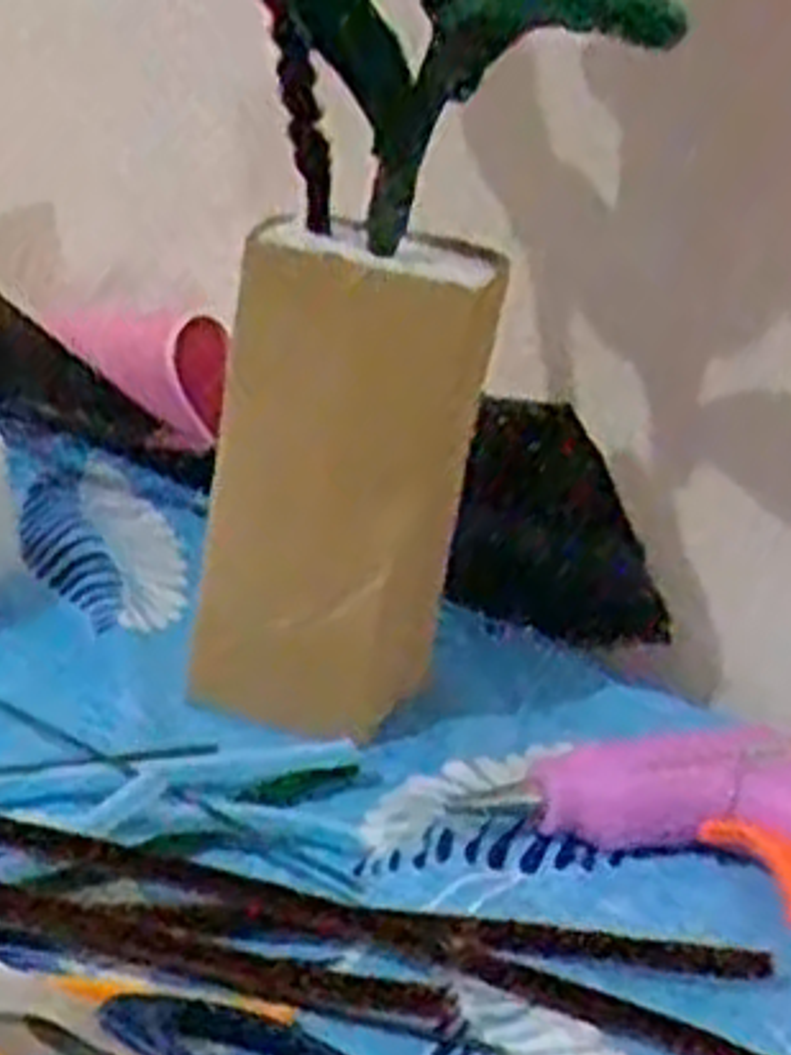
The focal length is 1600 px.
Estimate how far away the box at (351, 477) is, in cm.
43.5
